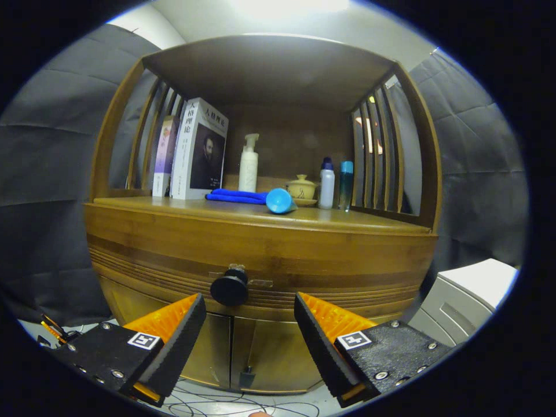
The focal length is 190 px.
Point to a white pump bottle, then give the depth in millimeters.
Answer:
[248,165], 454 millimeters

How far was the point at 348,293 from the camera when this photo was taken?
0.680ft

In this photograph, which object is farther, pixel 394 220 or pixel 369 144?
pixel 369 144

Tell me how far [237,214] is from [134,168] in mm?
288

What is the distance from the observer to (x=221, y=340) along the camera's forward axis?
0.20 metres

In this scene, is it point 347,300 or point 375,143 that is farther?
point 375,143

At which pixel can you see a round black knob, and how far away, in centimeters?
[229, 287], 16.4 centimeters

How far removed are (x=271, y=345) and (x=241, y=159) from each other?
0.46 meters

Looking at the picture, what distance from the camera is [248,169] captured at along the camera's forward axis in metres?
0.45

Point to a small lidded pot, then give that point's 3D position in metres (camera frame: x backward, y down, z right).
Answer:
(302,189), at (-0.439, -0.052, 0.057)

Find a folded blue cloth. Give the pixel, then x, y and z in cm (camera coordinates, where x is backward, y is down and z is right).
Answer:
(236, 197), at (-39.6, -2.8, -8.8)

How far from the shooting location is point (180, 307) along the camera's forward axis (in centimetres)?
10.6

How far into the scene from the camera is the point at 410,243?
207 millimetres

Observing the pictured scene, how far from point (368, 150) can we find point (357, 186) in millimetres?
124

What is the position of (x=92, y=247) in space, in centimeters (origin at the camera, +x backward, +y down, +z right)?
(-19.7, 7.2, -30.6)

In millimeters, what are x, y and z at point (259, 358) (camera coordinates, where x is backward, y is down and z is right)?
(-212, 275, -16)

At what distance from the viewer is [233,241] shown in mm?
202

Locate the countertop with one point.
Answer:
(360, 223)

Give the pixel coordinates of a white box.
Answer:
(464, 298)

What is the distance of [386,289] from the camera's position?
0.21 metres

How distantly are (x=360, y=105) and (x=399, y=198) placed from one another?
1.137 ft

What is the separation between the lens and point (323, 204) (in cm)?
43.7

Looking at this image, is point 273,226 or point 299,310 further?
point 273,226
